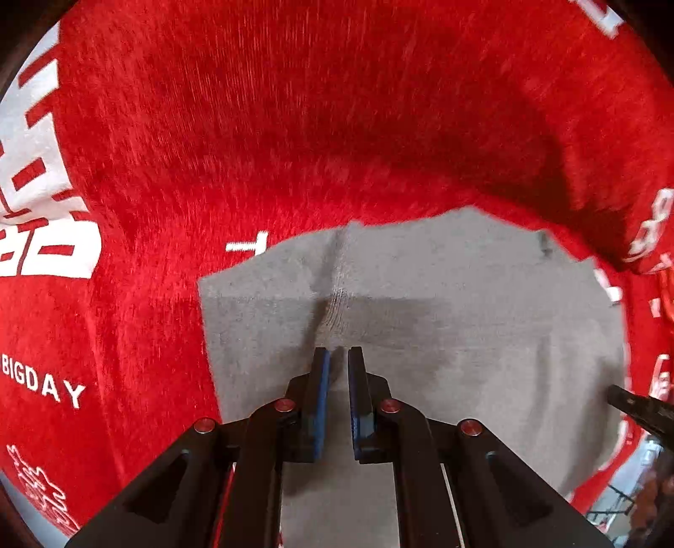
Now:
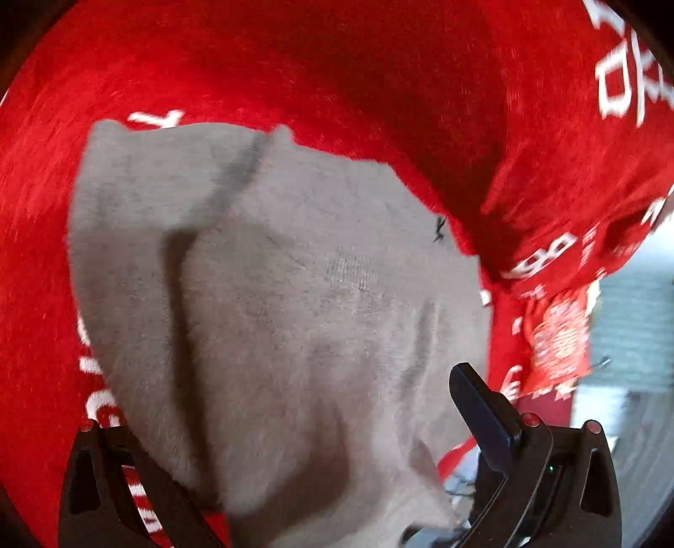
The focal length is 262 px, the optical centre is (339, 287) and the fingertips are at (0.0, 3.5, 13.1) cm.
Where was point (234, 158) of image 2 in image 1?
[323, 261]
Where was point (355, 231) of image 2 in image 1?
[453, 287]
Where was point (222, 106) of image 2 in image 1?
[299, 215]
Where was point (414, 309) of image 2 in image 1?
[528, 349]
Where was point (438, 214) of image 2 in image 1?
[538, 231]
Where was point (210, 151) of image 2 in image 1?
[301, 262]
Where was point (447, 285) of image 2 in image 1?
[562, 306]
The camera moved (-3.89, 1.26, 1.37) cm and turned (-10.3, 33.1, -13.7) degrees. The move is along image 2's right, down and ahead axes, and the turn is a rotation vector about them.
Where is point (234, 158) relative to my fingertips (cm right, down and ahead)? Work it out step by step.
Match in image 1: (323, 261)
Lens distortion: too large to triangulate
Depth by eye: about 13.2 cm
Right of the camera: about -6.2 cm
Down from the camera: about -7.6 cm
Offset = (right, down, depth) - fingertips = (-6.2, -7.6, 13.2) - (0.0, 3.5, 13.1) = (-6.2, -11.1, 0.1) cm
Between the fingers? no
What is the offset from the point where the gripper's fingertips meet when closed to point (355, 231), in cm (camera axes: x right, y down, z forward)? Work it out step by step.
Match in image 1: (453, 287)
Lens distortion: too large to triangulate
Depth by eye: about 19.4 cm
Right of the camera = (x - centre x) * depth / focal length = (355 - 339) * 19.4 / 262 = 1.2 cm
Down from the camera = (y - centre y) * depth / focal length = (231 - 287) * 19.4 / 262 = -4.1 cm
Offset = (right, down, depth) - fingertips = (1.2, -4.1, 19.4) - (0.0, 3.5, 13.1) = (1.2, -7.6, 6.3) cm
Between the fingers? no
